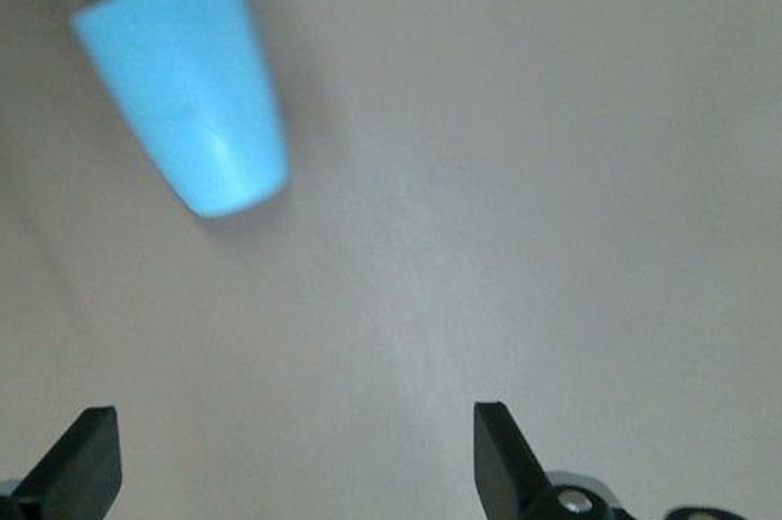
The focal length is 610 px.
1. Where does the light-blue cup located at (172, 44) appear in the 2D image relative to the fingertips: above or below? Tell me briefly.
The light-blue cup located at (172, 44) appears above the fingertips in the 2D image.
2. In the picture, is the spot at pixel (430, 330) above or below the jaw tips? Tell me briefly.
The spot at pixel (430, 330) appears above the jaw tips in the picture.
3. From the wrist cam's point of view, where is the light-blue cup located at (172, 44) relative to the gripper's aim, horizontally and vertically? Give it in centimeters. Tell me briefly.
6.0 cm to the left and 11.3 cm up, roughly.
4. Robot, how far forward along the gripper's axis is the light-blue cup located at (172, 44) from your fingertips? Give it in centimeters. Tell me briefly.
The light-blue cup located at (172, 44): 11.3 cm.
